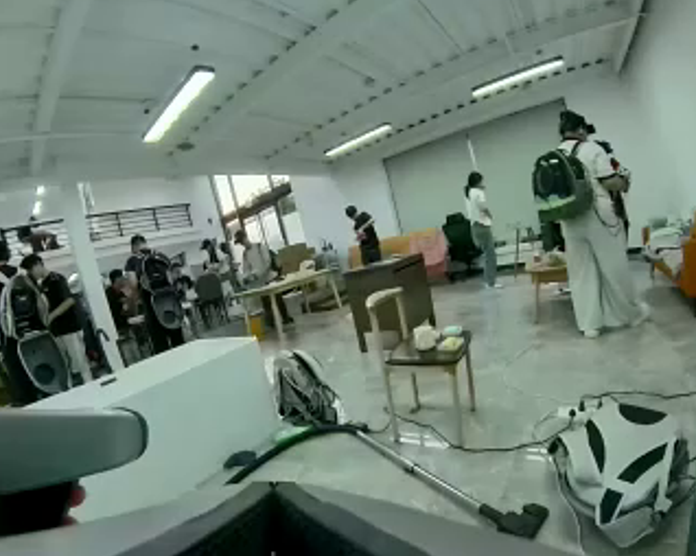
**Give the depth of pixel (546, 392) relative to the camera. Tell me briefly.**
Around 1.65 m.

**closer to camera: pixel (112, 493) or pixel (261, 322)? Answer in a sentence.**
The closer one is pixel (112, 493).

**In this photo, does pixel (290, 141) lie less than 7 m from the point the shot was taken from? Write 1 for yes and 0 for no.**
1

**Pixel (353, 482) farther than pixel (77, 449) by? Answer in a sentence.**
It's 1.16 m farther away.

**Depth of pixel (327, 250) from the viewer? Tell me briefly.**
5.24 m.

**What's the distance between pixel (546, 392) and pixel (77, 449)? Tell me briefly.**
About 2.03 m, straight-line.

